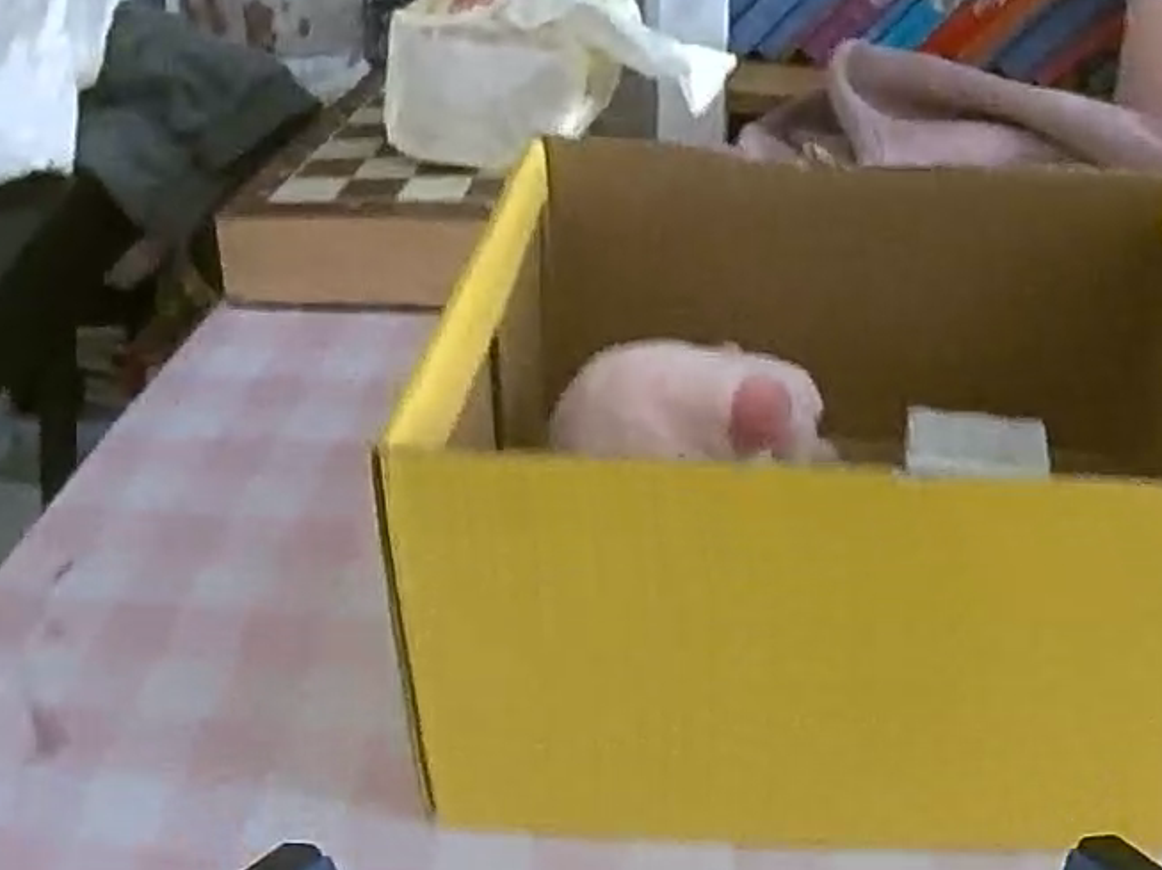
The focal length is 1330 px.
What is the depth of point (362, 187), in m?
0.592
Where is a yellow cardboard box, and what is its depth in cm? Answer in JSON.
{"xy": [883, 666], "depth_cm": 30.3}
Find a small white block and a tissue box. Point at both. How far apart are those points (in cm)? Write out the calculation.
Small white block: at (976, 443), depth ~ 45.7 cm
Tissue box: at (492, 79), depth ~ 57.7 cm
Offset across the image ~ 26.2 cm
Depth offset = 57.7 - 45.7 = 12.0 cm
Total distance = sqrt(offset across the image**2 + depth offset**2) = sqrt(26.2**2 + 12.0**2) = 28.8 cm
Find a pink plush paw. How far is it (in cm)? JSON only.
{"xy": [696, 402], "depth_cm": 38.4}
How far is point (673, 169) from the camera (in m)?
0.449
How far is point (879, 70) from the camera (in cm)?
68.3
